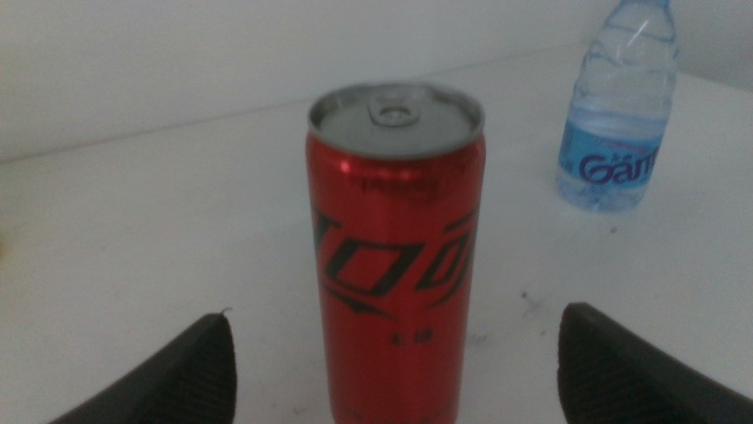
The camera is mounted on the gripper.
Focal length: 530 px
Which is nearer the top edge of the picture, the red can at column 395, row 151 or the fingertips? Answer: The red can at column 395, row 151.
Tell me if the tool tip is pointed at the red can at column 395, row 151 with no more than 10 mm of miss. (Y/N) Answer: N.
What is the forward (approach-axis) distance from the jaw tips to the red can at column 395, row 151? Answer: 42 mm.
